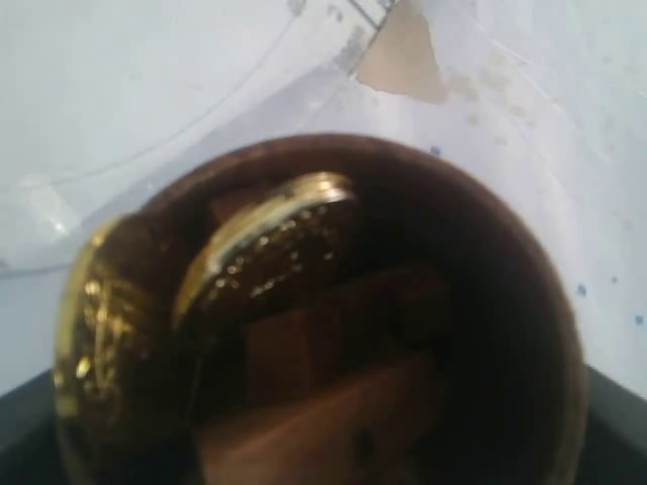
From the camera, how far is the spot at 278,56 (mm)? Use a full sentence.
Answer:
The distance between the lens and the spot at 278,56 is 398 millimeters.
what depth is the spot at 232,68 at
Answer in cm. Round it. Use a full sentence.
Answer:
From the viewpoint of this photo, the spot at 232,68 is 36 centimeters away.
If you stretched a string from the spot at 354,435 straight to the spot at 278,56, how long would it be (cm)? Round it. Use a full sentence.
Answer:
A straight line from the spot at 354,435 to the spot at 278,56 would be 37 centimeters long.
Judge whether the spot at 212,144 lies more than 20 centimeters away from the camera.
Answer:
yes
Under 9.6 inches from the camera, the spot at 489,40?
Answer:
no
